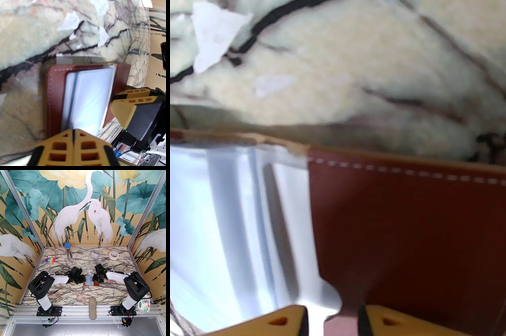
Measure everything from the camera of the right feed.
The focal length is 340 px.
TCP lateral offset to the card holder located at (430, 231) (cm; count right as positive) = 1.9
